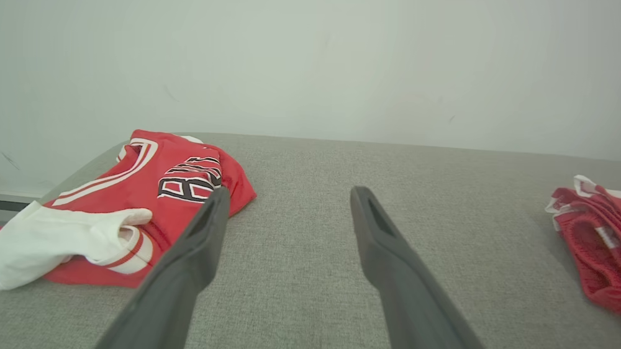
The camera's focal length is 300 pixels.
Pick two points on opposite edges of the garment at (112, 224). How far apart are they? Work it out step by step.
True size ≈ 19.4 cm
Edges: (36, 278), (221, 149)
Apparent size = √((221 − 36)² + (278 − 149)²) = 226 px
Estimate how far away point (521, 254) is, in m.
0.255
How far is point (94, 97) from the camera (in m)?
0.648
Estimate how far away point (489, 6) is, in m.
0.512
